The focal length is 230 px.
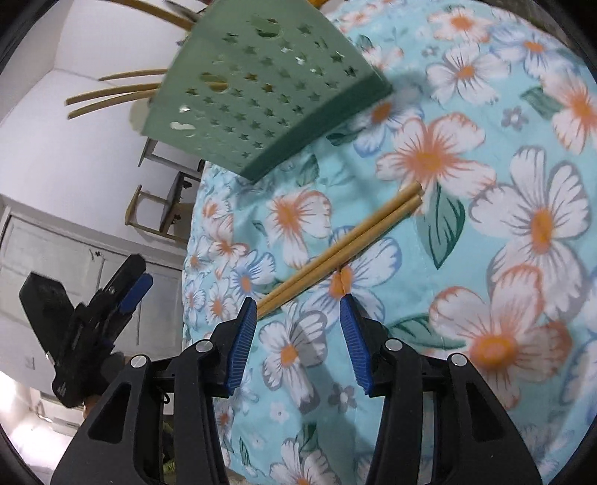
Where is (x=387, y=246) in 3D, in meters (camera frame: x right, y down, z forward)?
(0.048, 0.000, 0.113)

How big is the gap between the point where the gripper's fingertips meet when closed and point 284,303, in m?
0.030

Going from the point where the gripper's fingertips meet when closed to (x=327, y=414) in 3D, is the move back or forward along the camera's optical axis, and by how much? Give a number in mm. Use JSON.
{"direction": "back", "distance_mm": 25}

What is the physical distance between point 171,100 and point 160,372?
0.191 meters

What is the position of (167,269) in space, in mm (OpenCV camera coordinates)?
(-1118, 197, 1774)

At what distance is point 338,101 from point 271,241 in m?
0.129

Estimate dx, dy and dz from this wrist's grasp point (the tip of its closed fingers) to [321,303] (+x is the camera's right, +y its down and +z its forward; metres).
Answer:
(0.014, -0.003, 0.004)

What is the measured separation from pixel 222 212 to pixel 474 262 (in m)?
0.244

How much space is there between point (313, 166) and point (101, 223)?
184.4 cm

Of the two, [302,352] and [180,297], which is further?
[180,297]

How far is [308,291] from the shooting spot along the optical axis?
0.473ft

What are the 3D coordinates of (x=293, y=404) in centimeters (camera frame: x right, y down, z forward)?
(-0.1, 10.3, 12.5)

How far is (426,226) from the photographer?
3.90 inches

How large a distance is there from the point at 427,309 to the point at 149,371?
0.116 metres

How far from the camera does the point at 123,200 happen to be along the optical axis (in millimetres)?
1436

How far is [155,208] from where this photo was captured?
64.10 inches

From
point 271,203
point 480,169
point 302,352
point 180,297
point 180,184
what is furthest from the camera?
point 180,297

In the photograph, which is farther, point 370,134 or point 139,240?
point 139,240

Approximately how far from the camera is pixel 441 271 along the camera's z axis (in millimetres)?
89

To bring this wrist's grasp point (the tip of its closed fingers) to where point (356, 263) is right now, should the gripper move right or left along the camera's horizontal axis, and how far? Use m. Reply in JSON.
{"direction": "right", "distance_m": 0.033}

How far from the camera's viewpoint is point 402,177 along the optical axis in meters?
0.115

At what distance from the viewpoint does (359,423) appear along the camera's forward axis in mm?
90

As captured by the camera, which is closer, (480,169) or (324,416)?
(480,169)

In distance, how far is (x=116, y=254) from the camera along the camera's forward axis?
4.851 ft

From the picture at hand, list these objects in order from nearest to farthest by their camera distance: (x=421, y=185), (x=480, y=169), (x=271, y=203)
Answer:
(x=480, y=169), (x=421, y=185), (x=271, y=203)

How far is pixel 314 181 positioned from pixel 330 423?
163 millimetres

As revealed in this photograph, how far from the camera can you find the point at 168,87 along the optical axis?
128 millimetres
